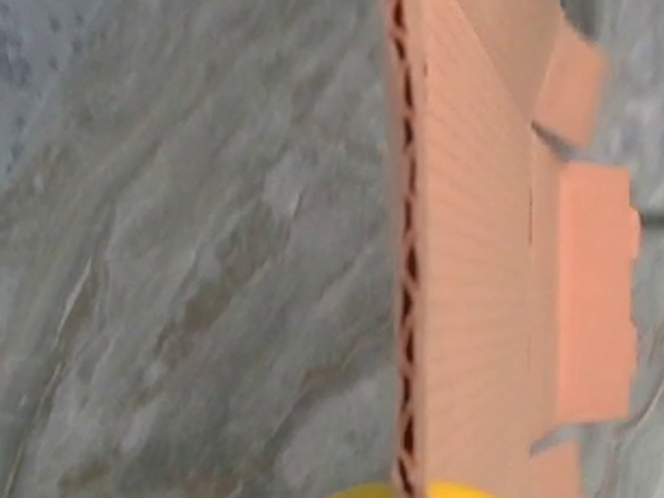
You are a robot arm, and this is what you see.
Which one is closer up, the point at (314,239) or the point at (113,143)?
I'd say the point at (314,239).
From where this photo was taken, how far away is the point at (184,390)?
About 50.5 cm from the camera.
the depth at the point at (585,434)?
41.4 cm, roughly.
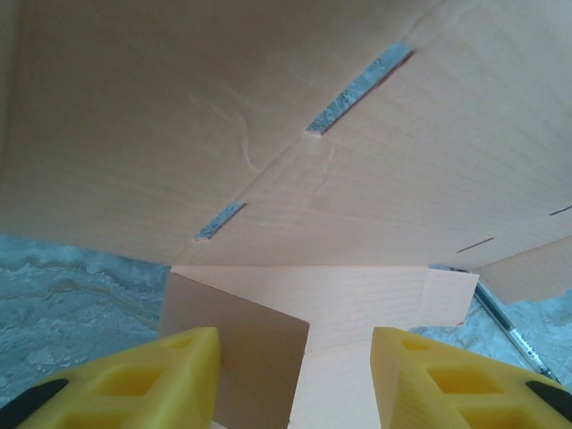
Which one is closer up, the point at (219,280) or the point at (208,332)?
I'd say the point at (208,332).
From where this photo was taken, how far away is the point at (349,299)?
About 16.1 cm from the camera.
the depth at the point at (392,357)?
7.5 cm, roughly.
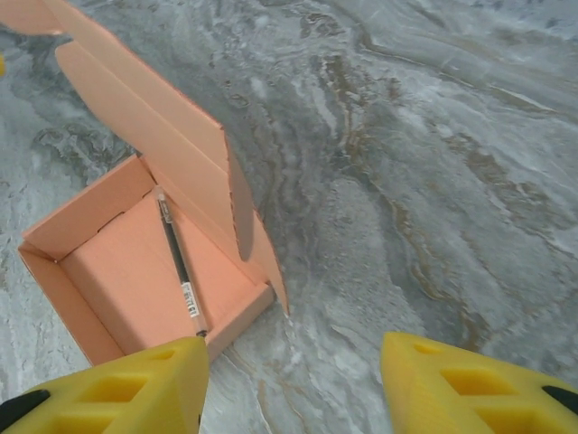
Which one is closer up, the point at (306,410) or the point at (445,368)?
I'd say the point at (445,368).
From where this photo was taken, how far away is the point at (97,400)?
About 6.9 cm from the camera.
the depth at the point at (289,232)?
28.6 cm, roughly.
